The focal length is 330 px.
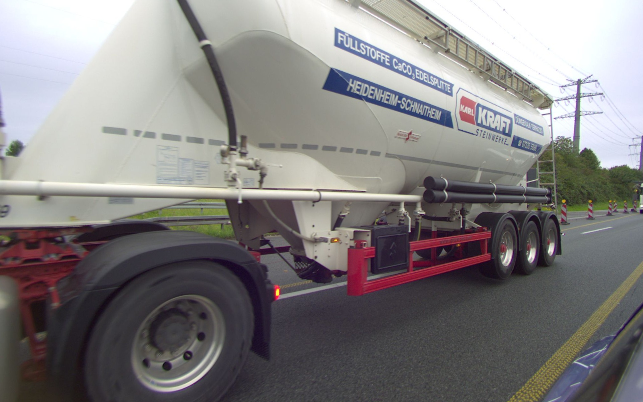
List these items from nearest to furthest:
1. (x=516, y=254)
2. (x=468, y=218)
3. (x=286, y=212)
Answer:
(x=286, y=212), (x=468, y=218), (x=516, y=254)

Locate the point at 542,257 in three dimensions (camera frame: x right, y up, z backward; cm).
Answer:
(459, -118, -679)

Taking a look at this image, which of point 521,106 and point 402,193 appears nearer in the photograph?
point 402,193

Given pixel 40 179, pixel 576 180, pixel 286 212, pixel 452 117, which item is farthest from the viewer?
pixel 576 180

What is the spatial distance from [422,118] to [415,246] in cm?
419

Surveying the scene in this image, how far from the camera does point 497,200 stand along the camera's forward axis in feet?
17.8

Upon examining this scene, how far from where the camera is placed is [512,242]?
6070 millimetres

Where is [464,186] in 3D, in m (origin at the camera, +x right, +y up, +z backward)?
(2.13, 0.15, -4.79)

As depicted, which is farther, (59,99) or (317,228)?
(317,228)

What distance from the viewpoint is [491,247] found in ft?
17.4

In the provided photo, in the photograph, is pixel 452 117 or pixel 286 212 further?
pixel 452 117

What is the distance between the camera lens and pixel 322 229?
3.50 metres

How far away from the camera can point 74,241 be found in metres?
2.46

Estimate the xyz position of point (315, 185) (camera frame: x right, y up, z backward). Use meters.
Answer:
(-0.02, 0.12, -3.41)

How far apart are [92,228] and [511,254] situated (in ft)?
20.8

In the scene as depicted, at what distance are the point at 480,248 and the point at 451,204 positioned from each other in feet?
2.83

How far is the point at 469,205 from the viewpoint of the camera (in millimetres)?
5239

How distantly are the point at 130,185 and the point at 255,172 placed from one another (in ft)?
3.88

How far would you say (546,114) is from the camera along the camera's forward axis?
750 cm

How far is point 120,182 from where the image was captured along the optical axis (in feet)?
8.06

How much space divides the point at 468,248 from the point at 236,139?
178 inches

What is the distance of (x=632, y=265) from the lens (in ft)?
24.6

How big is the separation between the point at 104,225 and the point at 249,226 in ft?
7.28
